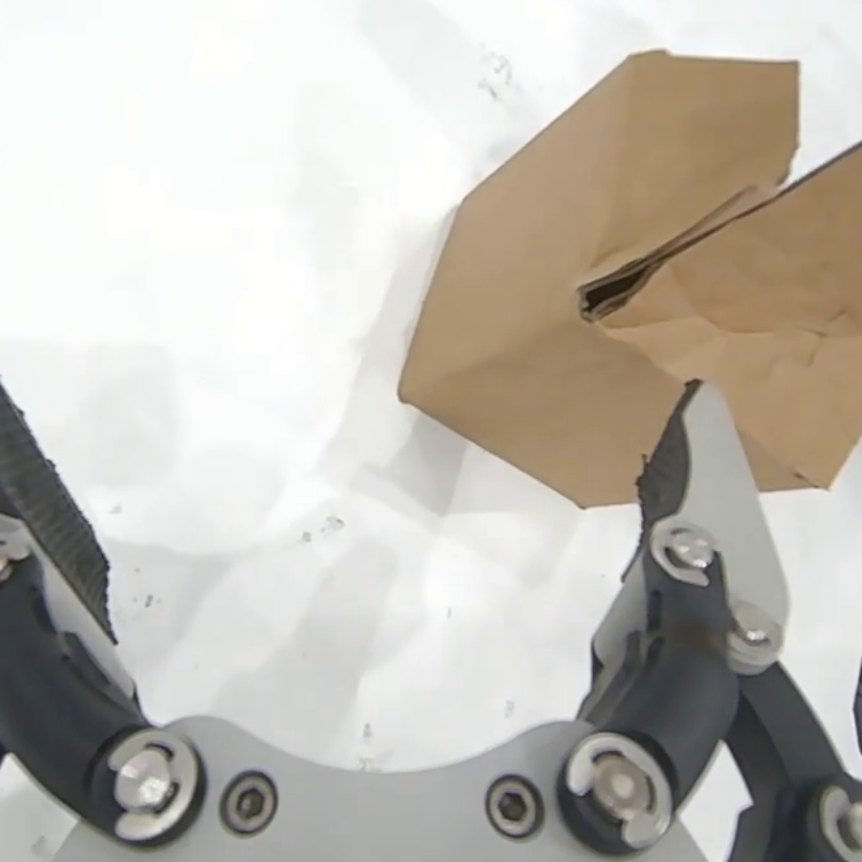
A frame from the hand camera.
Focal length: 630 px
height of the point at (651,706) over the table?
4.5 inches

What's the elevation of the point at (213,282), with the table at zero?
0.0 inches

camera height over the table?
6.5 inches

